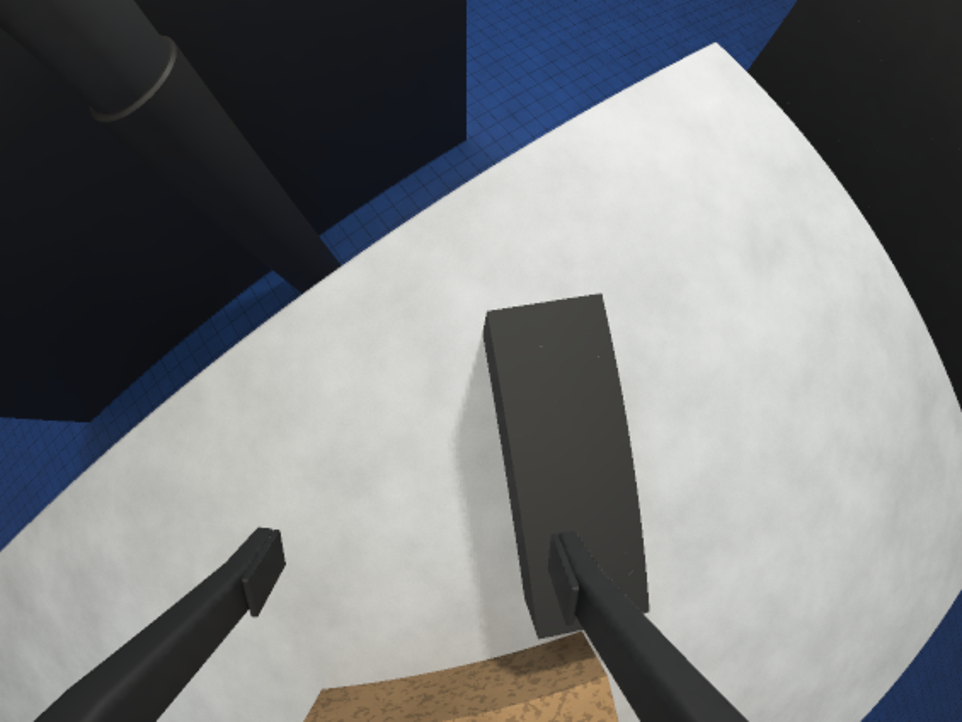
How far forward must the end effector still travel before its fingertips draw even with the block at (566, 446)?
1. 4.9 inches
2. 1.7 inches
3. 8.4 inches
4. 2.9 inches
4
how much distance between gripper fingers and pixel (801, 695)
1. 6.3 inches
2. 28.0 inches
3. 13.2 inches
3
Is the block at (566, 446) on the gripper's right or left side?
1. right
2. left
1
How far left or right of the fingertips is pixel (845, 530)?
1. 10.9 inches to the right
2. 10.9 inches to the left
1
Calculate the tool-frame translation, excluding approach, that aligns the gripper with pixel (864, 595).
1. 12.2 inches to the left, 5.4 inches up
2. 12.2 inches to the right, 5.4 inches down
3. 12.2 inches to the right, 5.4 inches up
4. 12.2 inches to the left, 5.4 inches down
2
